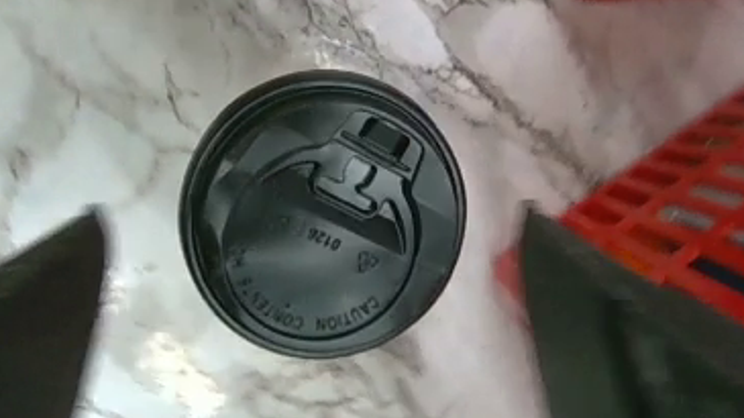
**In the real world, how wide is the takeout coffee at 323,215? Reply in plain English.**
I'd put it at 0.086 meters.

